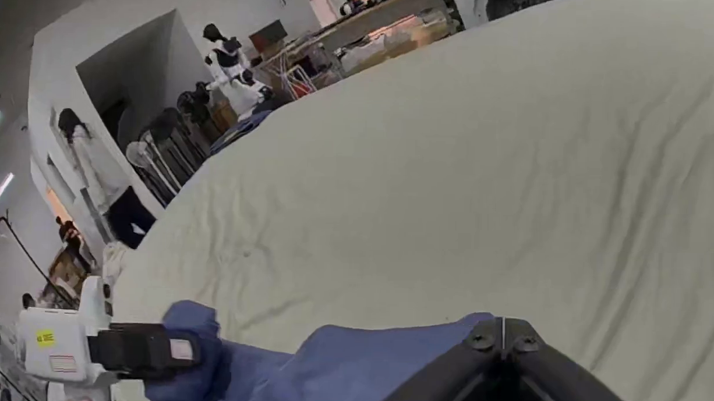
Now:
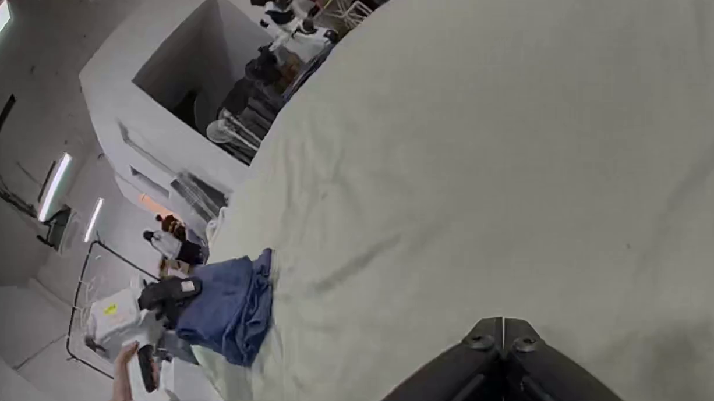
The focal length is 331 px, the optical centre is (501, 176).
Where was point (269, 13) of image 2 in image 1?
[216, 51]
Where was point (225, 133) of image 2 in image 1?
[143, 158]
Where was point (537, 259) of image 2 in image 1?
[398, 319]
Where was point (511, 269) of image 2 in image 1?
[381, 324]
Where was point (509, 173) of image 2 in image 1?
[390, 264]
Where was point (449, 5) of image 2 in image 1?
[376, 116]
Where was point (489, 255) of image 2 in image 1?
[369, 314]
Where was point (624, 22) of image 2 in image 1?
[487, 171]
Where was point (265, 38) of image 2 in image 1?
[205, 74]
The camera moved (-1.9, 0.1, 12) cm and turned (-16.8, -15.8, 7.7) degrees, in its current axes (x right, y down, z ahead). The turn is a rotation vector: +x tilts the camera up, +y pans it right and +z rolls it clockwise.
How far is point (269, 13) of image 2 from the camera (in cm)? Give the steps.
In image 1: (216, 51)
Lens distortion: too large to triangulate
Depth: about 288.5 cm
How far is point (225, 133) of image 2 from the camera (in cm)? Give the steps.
In image 1: (143, 158)
Lens distortion: too large to triangulate
Depth: about 318.9 cm
